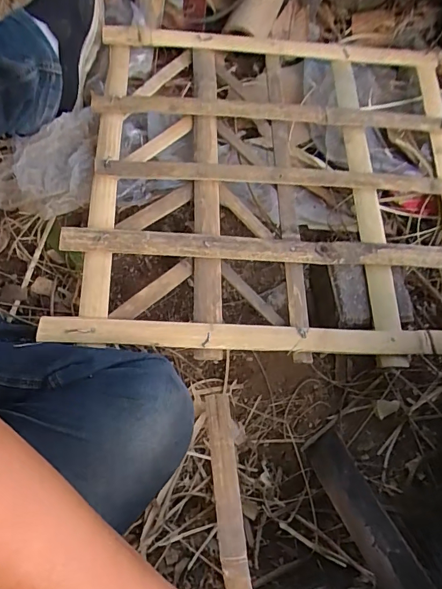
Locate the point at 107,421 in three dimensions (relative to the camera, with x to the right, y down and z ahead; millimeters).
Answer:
(-97, 109, 349)

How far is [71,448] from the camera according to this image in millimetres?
338

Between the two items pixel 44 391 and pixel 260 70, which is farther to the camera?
pixel 260 70

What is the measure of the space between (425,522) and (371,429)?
0.12m

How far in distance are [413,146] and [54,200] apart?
1.802ft

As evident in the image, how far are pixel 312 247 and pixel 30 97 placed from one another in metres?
0.44

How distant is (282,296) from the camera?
60.9 cm

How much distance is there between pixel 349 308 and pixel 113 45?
1.847 ft

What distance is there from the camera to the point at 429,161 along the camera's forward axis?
0.72 metres

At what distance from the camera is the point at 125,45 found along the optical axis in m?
0.73

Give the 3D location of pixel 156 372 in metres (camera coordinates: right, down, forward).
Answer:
(-0.062, 0.076, 0.401)

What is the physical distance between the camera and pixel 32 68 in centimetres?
59.2

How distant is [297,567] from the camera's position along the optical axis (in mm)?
463

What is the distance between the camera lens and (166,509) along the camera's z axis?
1.513 feet

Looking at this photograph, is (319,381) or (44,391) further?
(319,381)

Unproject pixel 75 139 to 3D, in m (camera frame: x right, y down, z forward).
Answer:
(-0.216, -0.224, 0.647)

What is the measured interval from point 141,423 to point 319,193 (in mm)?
492

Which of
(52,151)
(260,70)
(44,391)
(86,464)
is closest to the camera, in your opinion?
(86,464)

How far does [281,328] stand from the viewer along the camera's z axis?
1.645ft

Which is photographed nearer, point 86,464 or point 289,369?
point 86,464

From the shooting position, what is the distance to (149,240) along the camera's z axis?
0.52 metres

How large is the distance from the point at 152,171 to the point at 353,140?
1.036ft

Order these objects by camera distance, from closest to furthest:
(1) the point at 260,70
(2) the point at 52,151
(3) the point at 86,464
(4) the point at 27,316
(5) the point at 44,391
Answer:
(3) the point at 86,464 < (5) the point at 44,391 < (4) the point at 27,316 < (2) the point at 52,151 < (1) the point at 260,70
